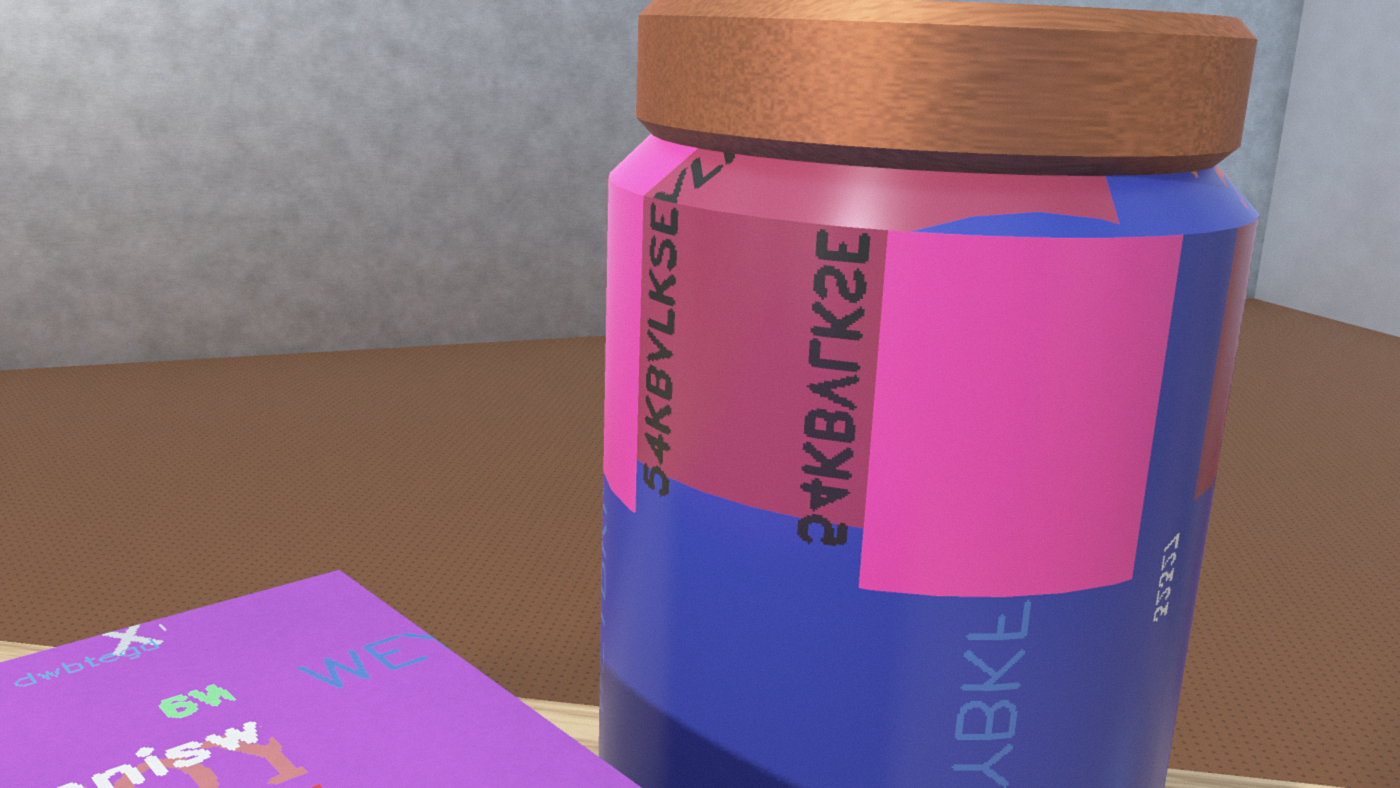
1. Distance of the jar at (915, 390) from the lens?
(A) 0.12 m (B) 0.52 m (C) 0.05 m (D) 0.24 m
A
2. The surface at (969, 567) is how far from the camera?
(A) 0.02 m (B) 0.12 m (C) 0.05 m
B
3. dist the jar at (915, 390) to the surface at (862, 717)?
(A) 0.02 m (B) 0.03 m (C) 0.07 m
B
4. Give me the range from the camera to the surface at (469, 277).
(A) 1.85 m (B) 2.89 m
B
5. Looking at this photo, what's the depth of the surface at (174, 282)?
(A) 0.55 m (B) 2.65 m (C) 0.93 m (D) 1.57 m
B
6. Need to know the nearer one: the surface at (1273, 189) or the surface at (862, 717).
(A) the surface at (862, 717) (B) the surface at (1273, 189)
A
